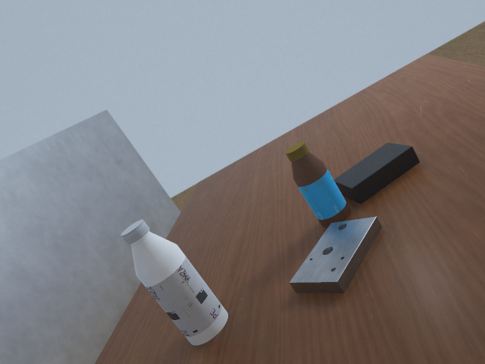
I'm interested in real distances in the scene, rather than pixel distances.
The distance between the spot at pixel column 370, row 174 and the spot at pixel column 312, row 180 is 0.094 m.
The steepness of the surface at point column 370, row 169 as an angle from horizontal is 1 degree.
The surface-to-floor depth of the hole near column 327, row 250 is 0.007 m.
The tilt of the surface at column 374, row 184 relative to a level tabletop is 90 degrees.
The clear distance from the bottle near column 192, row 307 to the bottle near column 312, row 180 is 0.176 m.
